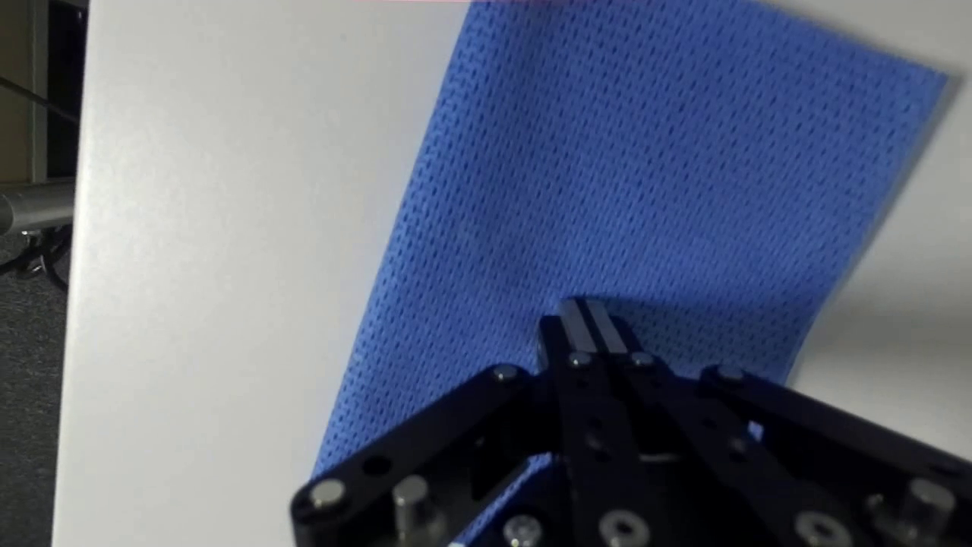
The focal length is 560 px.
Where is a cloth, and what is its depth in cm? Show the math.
Location: (646, 175)
Opposite edges: (404, 194), (807, 331)
Apparent span = √((807 - 404)² + (331 - 194)²) = 426 px
Real span ≈ 13.4 cm
Distance = focal length × real span / apparent span = 560 × 13.4 / 426 = 17.6 cm
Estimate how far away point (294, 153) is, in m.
0.171
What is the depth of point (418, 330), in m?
0.176
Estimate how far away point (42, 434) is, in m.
1.310
